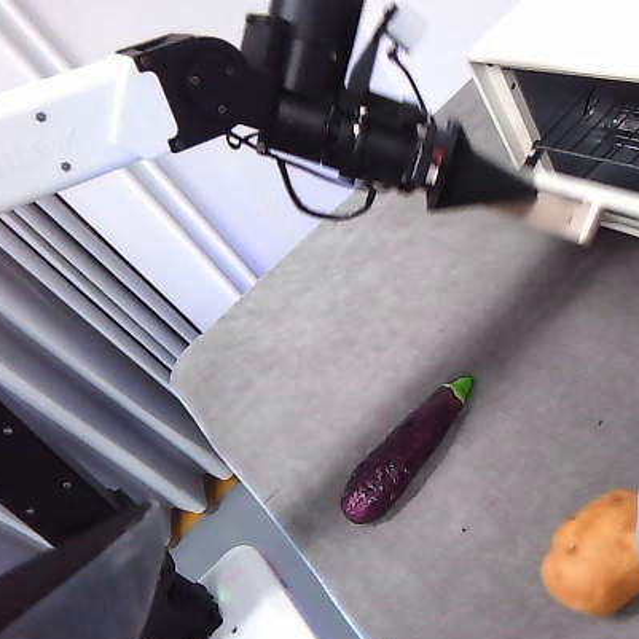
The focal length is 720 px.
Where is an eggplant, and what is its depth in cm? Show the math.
Pixel: (405, 454)
Opposite edges: (346, 518), (472, 378)
Apparent size = sqrt((472 - 346)^2 + (518 - 378)^2) = 188 px
True size ≈ 17.2 cm
Depth = focal length * true size / apparent size = 720 * 17.2 / 188 = 65.9 cm
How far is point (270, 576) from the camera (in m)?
0.652
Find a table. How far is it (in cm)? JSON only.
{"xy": [572, 375], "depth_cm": 62.5}
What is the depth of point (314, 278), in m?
0.904
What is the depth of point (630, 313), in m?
0.634
